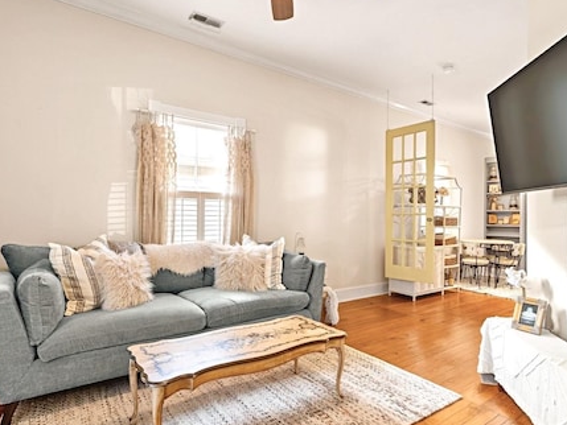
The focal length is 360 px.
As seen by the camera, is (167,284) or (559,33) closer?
(559,33)

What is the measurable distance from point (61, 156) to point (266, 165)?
75.4 inches

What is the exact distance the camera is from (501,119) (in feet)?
8.09

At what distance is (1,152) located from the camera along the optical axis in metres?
2.83

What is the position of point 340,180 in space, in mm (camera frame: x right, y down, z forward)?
(778, -427, 4807)

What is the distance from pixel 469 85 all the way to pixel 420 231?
2.03m

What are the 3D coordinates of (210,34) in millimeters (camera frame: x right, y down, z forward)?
(-695, -1734, 3633)

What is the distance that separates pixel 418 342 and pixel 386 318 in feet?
2.43

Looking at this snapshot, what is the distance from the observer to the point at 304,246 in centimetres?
438

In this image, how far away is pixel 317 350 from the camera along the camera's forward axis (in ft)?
6.87

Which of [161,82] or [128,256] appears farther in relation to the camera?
[161,82]

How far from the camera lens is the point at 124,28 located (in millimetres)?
3318

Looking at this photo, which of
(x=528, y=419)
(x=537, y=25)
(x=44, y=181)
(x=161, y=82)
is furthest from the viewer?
(x=161, y=82)

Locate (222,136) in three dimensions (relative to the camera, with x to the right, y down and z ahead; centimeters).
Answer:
(-62, -78, 383)

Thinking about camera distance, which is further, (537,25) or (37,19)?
(37,19)

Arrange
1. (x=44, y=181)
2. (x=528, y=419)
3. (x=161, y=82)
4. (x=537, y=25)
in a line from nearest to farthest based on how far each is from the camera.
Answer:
1. (x=528, y=419)
2. (x=537, y=25)
3. (x=44, y=181)
4. (x=161, y=82)

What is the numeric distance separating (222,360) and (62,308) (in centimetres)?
110

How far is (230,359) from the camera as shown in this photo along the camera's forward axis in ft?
5.94

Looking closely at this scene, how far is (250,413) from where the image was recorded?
205 centimetres

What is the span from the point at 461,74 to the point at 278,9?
2.89 meters

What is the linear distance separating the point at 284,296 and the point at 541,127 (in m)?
2.16

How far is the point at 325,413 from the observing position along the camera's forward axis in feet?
6.66

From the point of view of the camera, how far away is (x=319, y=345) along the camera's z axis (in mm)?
2102
